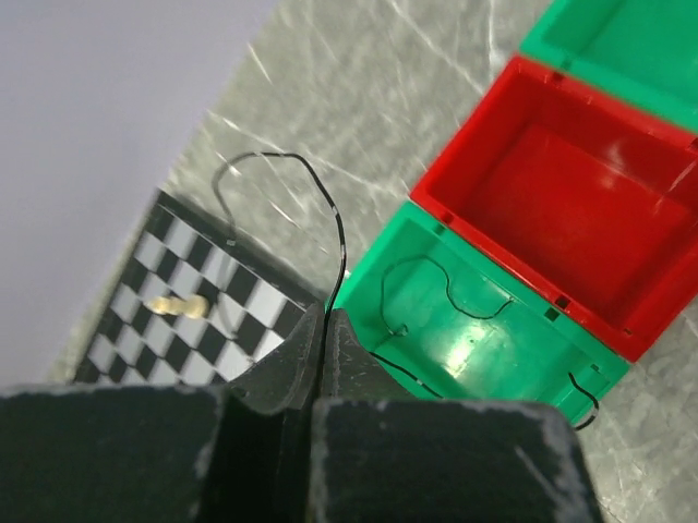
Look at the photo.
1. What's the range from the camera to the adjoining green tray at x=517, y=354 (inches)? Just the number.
13.0
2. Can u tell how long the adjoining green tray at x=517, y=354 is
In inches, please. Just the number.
7.1
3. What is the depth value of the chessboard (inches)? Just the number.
19.4
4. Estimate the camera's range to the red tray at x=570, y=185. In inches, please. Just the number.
12.9
